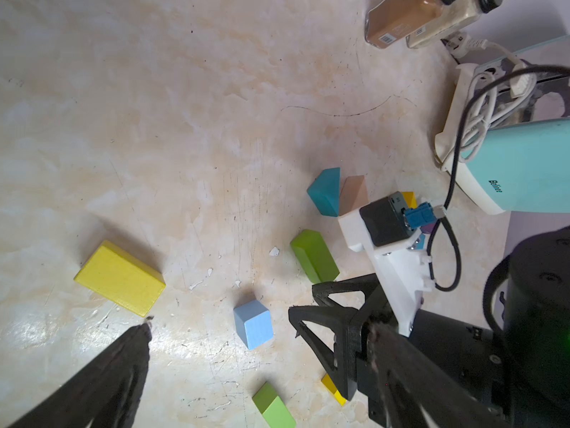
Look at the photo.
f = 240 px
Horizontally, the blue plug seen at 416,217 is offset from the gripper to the right.
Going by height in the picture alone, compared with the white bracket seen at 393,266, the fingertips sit lower.
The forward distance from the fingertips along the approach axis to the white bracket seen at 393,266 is 7.7 centimetres.
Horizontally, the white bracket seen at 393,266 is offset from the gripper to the right.
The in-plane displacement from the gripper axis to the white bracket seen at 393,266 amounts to 10.2 centimetres to the right and 3.0 centimetres down.
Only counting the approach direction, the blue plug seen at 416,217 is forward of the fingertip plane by 9.2 centimetres.
